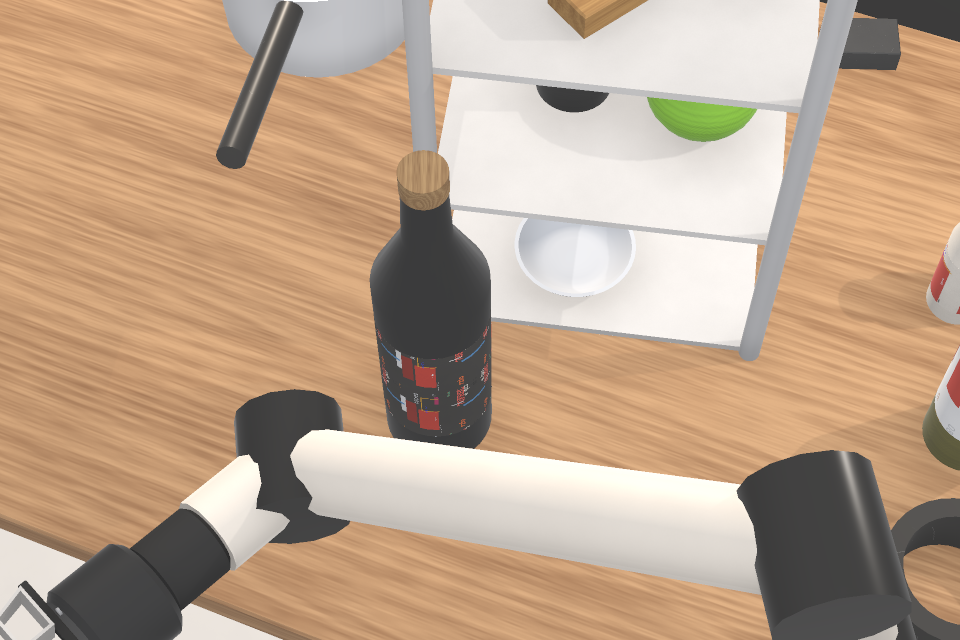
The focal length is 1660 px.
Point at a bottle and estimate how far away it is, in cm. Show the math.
Pixel: (433, 315)
Opposite edges: (372, 300), (490, 298)
Size in the image = sqrt((490 - 372)^2 + (300 - 298)^2) = 118 px
Real size: about 7.3 cm
Depth = focal length * real size / size in the image = 1660 * 7.3 / 118 = 102.7 cm
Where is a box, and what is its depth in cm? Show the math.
Pixel: (872, 45)
Opposite edges: (869, 69), (871, 18)
Size in the image = sqrt((871 - 869)^2 + (69 - 18)^2) = 51 px
Real size: about 4.2 cm
Depth = focal length * real size / size in the image = 1660 * 4.2 / 51 = 136.7 cm
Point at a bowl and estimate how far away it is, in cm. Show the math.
Pixel: (573, 256)
Opposite edges: (516, 253), (630, 266)
Size in the image = sqrt((630 - 516)^2 + (266 - 253)^2) = 115 px
Real size: about 8.6 cm
Depth = focal length * real size / size in the image = 1660 * 8.6 / 115 = 124.1 cm
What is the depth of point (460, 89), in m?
1.162
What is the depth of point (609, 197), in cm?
111.5
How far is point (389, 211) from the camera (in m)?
1.290
